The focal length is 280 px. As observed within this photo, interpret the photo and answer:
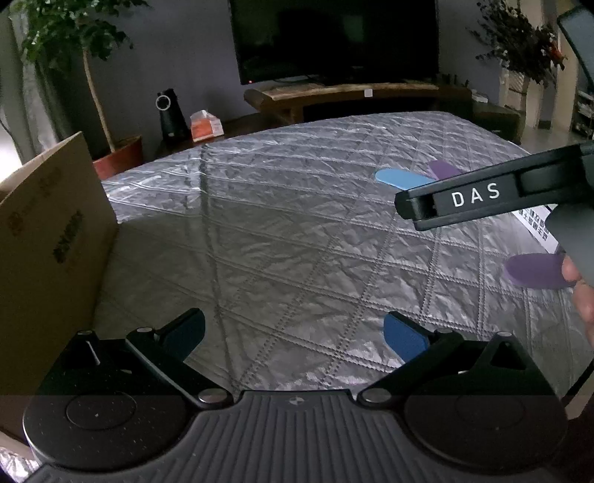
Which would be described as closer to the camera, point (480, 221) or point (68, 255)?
point (68, 255)

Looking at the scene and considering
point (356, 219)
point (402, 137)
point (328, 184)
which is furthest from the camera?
point (402, 137)

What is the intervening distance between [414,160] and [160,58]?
1303mm

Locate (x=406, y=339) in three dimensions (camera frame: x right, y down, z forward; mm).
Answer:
(52, 41, 120)

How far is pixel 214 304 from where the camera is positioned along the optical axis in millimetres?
236

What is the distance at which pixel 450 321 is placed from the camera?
7.61 inches

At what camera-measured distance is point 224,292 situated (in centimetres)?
24.5

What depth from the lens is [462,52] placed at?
1.306 meters

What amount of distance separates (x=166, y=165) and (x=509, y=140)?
2.063 m

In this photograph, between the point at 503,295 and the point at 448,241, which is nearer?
the point at 503,295

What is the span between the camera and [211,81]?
1.160 meters

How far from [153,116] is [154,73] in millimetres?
233

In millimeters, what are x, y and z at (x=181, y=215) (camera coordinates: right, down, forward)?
(-158, -50, 357)

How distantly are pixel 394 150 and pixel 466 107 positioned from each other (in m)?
1.233

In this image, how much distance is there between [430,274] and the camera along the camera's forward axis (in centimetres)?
23.3

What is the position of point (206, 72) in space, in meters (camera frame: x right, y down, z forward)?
(-0.445, -0.890, 1.123)

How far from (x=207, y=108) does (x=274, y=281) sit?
1317mm

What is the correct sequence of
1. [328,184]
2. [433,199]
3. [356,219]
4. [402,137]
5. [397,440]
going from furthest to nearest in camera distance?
[402,137] > [328,184] > [356,219] > [433,199] > [397,440]

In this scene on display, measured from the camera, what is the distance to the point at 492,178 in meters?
0.087

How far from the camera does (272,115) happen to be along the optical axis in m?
1.218

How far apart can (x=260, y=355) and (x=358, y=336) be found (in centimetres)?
7.4

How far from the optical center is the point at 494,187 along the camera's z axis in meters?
0.087

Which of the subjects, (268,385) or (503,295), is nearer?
(268,385)
